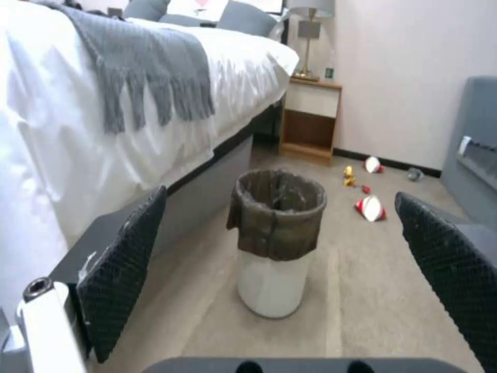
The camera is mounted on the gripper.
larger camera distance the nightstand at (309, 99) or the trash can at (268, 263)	nightstand
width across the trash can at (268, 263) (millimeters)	190
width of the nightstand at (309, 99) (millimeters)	397
